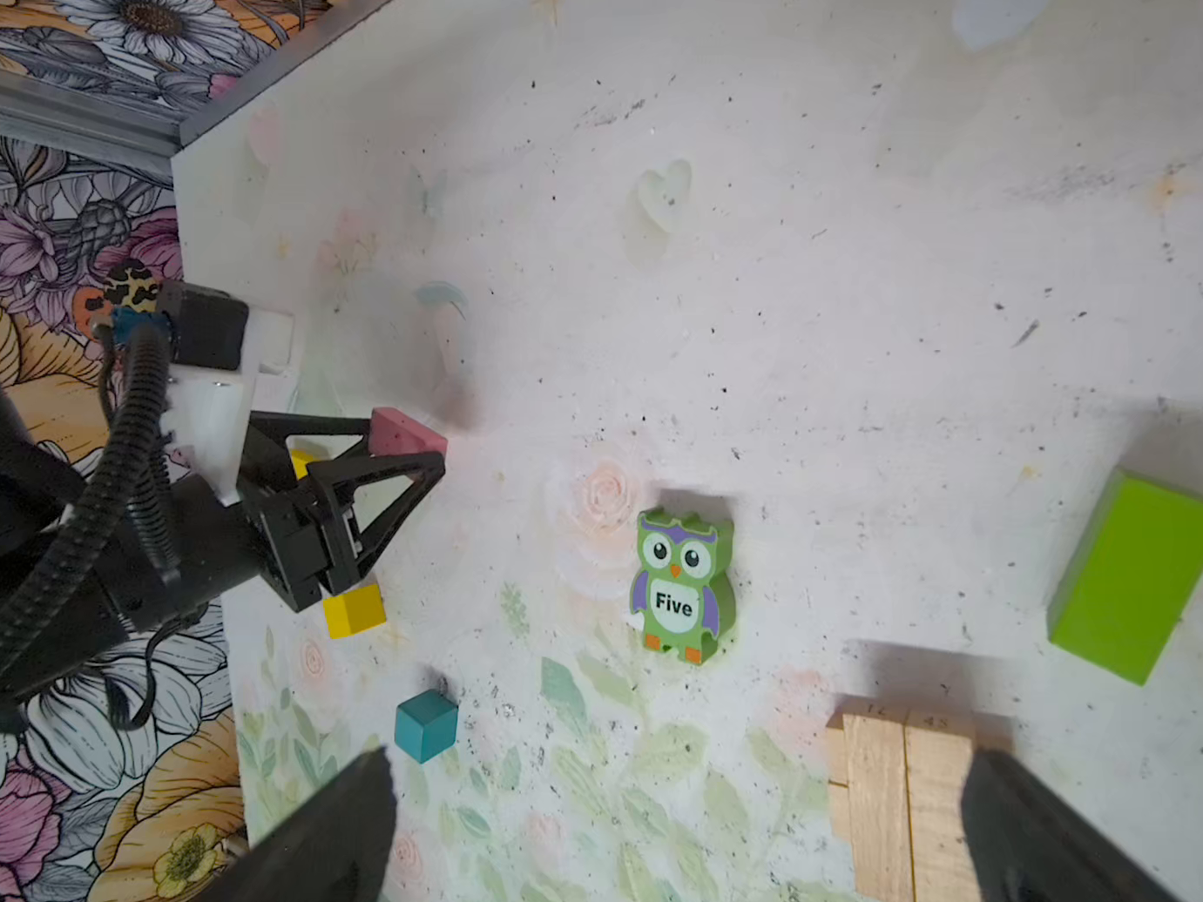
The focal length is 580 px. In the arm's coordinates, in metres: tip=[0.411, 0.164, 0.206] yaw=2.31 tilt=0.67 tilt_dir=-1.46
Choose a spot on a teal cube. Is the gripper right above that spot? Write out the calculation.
Teal cube: at (426, 718)
Going straight down, the gripper lands at: (909, 535)
Offset right in the picture ~ -0.313 m
Offset up in the picture ~ -0.153 m
Picture right, in the arm's axes = (cos(yaw), sin(yaw)) = (cos(2.31), sin(2.31)) = (-0.674, 0.739)
Picture up, in the arm's axes = (-sin(yaw), cos(yaw)) = (-0.739, -0.674)
Move = offset right * picture right + offset up * picture up = -0.313 * (-0.674, 0.739) + (-0.153) * (-0.739, -0.674) = (0.324, -0.128) m
Target = tip + move = (0.411, 0.164) + (0.324, -0.128) = (0.735, 0.036) m
Distance to move = sqrt(0.324**2 + (-0.128)**2) = 0.348 m
Lined up (within 0.02 m)? 0.348 >= 0.02, so no
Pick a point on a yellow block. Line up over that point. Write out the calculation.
Yellow block: at (356, 613)
Going straight down, the gripper lands at: (909, 535)
Offset right in the picture ~ -0.394 m
Offset up in the picture ~ -0.097 m
Picture right, in the arm's axes = (cos(yaw), sin(yaw)) = (cos(2.31), sin(2.31)) = (-0.674, 0.739)
Picture up, in the arm's axes = (-sin(yaw), cos(yaw)) = (-0.739, -0.674)
Move = offset right * picture right + offset up * picture up = -0.394 * (-0.674, 0.739) + (-0.097) * (-0.739, -0.674) = (0.337, -0.226) m
Target = tip + move = (0.411, 0.164) + (0.337, -0.226) = (0.748, -0.062) m
Distance to move = sqrt(0.337**2 + (-0.226)**2) = 0.406 m
Lined up before moving (within 0.02 m)? 0.406 >= 0.02, so no
